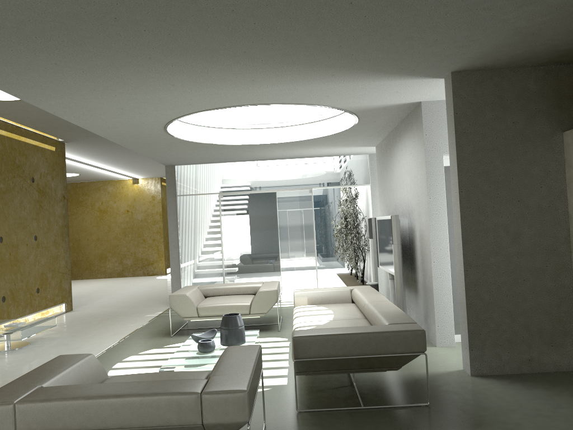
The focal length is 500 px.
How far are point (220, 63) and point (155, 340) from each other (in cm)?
409

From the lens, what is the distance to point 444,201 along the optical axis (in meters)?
5.45

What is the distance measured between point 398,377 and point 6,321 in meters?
5.52

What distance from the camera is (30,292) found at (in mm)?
8245

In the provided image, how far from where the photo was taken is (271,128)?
7620 mm

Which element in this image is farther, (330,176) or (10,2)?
(330,176)

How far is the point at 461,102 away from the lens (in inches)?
174

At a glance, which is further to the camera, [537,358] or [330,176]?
[330,176]

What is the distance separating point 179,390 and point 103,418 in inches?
16.1

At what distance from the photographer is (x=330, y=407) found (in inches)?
150

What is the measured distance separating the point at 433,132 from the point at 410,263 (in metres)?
1.83

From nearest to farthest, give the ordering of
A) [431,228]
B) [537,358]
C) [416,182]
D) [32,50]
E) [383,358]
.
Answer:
1. [32,50]
2. [383,358]
3. [537,358]
4. [431,228]
5. [416,182]

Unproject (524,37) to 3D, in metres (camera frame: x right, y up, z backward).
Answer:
(1.76, 1.31, -3.66)

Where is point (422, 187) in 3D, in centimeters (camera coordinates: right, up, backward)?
(155, 31, -563)

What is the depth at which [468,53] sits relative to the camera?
13.0ft

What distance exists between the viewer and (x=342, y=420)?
11.6 ft

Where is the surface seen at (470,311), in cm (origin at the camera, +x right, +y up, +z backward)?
(163, -85, -438)

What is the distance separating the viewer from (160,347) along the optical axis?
6.12 meters

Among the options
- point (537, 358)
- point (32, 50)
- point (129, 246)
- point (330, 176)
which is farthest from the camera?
point (129, 246)

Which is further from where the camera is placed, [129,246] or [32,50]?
[129,246]

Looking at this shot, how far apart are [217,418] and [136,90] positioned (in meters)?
3.05

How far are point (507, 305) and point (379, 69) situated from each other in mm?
2350

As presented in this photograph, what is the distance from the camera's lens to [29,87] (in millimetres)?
4174
